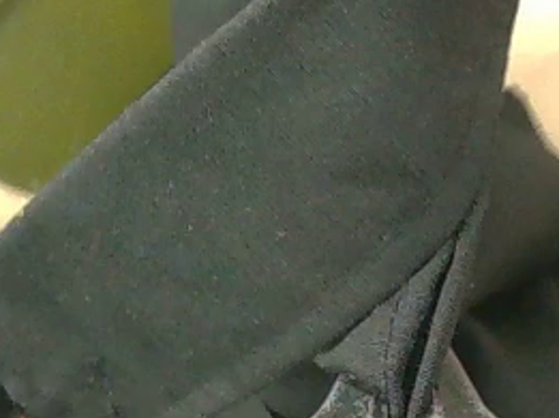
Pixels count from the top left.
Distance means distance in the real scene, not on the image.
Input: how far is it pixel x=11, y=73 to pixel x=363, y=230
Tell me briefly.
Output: approx 0.380 meters
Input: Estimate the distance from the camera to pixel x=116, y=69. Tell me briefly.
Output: 0.482 meters.
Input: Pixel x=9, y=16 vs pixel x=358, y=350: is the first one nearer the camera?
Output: No.
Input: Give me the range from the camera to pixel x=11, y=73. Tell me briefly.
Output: About 0.460 meters.
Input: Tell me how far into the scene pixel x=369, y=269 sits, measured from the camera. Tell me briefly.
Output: Roughly 0.118 meters.
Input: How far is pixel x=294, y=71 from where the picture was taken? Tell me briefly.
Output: Approximately 0.113 meters.
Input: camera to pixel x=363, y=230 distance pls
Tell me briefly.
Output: Somewhere near 0.117 meters.
